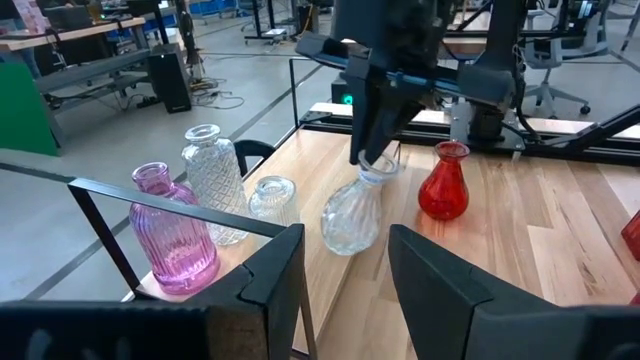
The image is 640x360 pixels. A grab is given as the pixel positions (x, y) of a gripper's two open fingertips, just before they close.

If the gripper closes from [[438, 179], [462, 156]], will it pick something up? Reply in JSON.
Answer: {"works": true}

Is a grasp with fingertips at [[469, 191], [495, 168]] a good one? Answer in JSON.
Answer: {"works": false, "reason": "misses"}

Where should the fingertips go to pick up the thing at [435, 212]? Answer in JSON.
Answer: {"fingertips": [[420, 159], [477, 177]]}

